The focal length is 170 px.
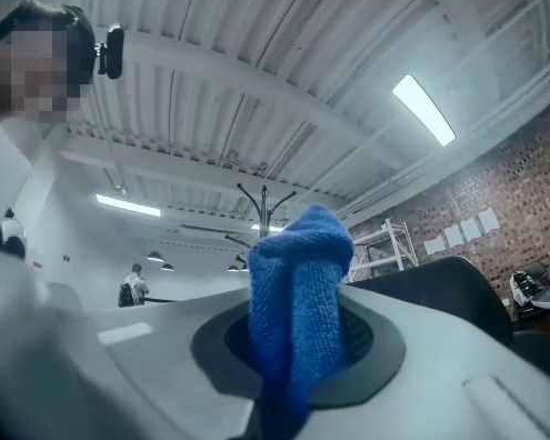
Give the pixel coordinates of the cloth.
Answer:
[295, 295]

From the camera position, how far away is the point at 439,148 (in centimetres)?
146.6

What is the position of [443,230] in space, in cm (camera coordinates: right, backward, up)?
(241.6, -171.4, -23.7)

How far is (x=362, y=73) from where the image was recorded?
112.0 cm

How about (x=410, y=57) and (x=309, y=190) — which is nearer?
(x=410, y=57)

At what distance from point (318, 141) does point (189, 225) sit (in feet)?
12.223

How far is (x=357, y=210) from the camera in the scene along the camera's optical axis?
329.0cm

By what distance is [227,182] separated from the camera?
8.249ft

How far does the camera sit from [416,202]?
215.4 centimetres

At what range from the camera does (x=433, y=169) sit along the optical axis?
5.944 ft

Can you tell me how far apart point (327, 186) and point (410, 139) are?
166.6 centimetres

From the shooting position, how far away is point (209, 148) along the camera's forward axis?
2.157 meters

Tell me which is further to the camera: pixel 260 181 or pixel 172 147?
pixel 260 181

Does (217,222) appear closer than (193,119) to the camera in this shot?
No

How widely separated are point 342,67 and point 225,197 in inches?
115.88

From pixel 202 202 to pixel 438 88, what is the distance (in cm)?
441.6

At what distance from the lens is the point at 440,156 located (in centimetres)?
153.8

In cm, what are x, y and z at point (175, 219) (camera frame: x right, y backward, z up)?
(-253.6, -405.8, -3.1)
